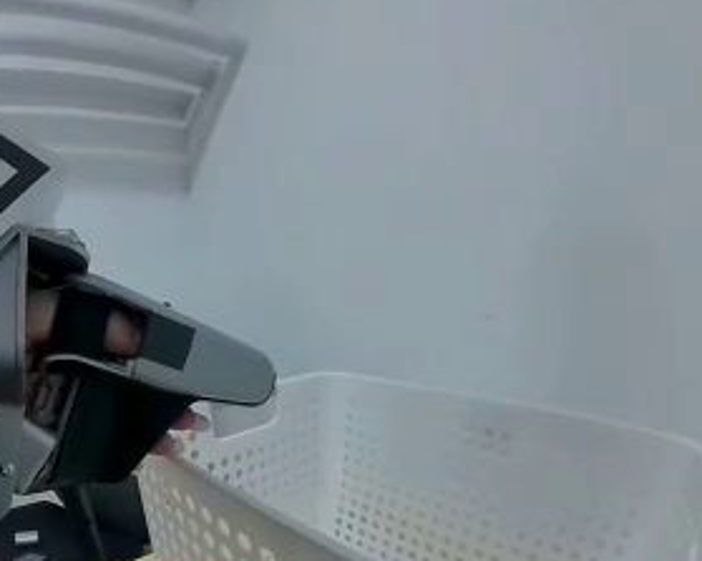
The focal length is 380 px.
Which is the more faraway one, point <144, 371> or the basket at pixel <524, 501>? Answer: the basket at pixel <524, 501>
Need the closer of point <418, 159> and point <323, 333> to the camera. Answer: point <418, 159>
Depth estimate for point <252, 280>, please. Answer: 1.341 metres
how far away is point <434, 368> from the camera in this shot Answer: 0.898 metres
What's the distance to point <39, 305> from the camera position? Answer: 0.113 metres
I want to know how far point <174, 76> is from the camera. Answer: 1.394 metres
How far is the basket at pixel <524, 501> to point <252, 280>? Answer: 1.173 metres
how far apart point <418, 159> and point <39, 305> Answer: 0.918 metres
